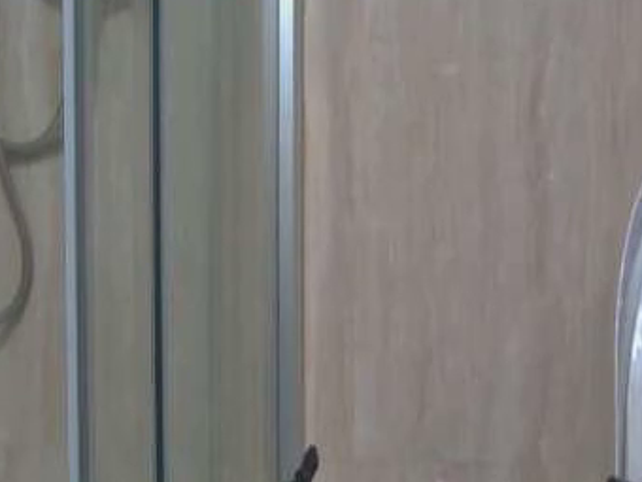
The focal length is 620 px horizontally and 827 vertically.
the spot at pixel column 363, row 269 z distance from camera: 0.908 metres
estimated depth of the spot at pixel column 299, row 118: 0.929 metres
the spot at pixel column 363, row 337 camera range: 0.901 metres
